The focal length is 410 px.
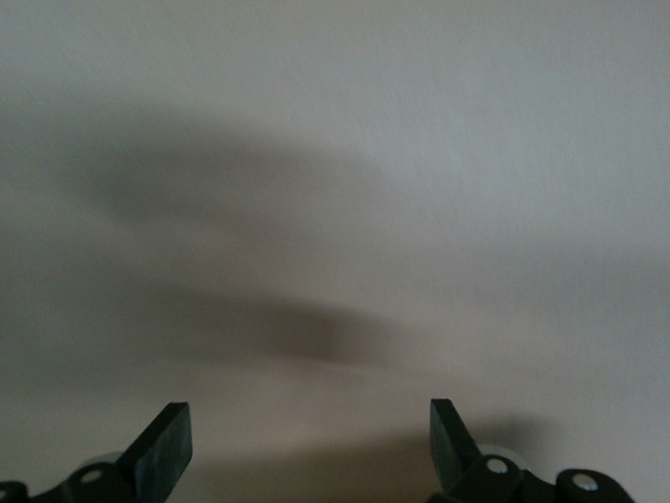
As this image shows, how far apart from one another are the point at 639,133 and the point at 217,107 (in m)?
0.19

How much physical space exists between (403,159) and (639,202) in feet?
0.39

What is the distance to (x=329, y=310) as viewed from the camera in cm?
20.0

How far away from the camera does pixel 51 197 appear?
0.18m

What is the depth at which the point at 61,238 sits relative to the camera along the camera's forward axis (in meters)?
0.18

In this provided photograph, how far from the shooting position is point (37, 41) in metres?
0.16

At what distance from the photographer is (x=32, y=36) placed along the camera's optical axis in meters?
0.16

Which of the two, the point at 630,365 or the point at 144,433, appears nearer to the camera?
the point at 144,433

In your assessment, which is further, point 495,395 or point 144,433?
point 495,395

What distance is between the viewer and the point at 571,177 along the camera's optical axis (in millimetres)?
191

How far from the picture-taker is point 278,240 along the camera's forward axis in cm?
19.0

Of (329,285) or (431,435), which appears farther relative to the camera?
(329,285)

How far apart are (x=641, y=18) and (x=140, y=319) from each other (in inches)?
10.36

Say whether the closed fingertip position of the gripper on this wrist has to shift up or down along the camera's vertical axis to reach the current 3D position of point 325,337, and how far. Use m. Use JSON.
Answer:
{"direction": "up", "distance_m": 0.021}

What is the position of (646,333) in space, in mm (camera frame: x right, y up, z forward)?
(165, -42, 216)

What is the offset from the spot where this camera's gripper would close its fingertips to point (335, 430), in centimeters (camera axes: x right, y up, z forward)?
(0.9, -3.2, 5.4)

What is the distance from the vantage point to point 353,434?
0.722 ft

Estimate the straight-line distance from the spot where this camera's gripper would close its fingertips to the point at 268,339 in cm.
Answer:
5.0

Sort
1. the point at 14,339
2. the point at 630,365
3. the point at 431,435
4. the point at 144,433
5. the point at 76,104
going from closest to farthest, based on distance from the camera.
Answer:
the point at 144,433, the point at 431,435, the point at 76,104, the point at 14,339, the point at 630,365

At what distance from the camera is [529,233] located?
197 millimetres

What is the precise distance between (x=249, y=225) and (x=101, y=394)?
0.12 meters

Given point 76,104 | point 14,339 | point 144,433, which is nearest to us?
point 144,433

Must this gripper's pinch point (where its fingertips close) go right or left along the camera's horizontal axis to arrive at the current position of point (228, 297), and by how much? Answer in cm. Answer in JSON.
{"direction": "left", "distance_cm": 4.2}

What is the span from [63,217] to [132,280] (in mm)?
40

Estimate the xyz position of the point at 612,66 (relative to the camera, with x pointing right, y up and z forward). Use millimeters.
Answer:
(122, 84, 179)

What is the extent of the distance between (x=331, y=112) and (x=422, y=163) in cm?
4.7

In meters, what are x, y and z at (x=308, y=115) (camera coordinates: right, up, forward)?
(-0.013, 0.061, 0.176)
